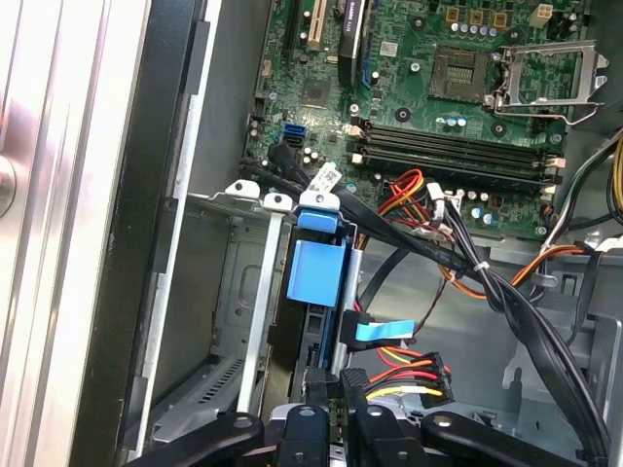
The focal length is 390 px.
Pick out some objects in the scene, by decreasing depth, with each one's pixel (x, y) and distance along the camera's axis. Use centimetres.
- black memory slot: [294, 23], 30.7 cm
- green motherboard: [425, 66], 30.5 cm
- metal CPU socket bracket: [512, 62], 29.4 cm
- orange wire: [560, 250], 27.0 cm
- black cable bundle: [371, 224], 23.8 cm
- black cable bundle: [553, 360], 19.5 cm
- blue plastic drive bracket: [315, 276], 16.7 cm
- blue plastic drive bracket: [316, 220], 16.3 cm
- blue pull tab: [401, 329], 16.2 cm

